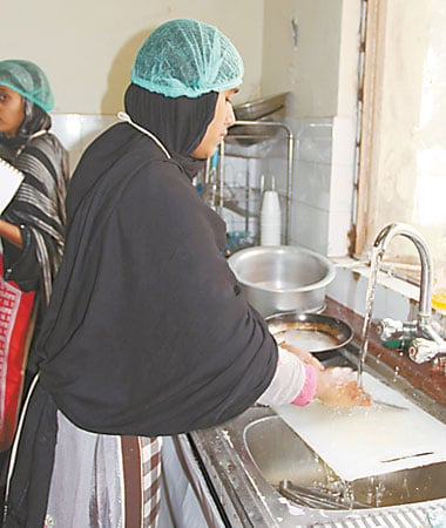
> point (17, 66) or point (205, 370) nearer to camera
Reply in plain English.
Point (205, 370) is nearer the lens.
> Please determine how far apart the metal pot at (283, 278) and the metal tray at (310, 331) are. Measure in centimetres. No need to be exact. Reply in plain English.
Around 36 cm, point to point.
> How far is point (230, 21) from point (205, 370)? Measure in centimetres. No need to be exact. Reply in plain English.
Just about 215 cm.
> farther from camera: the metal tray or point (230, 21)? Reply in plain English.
It would be point (230, 21).
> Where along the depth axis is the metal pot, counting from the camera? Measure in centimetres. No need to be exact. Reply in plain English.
304 cm or so.
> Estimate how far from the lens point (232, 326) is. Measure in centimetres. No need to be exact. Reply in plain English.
The depth is 200 cm.
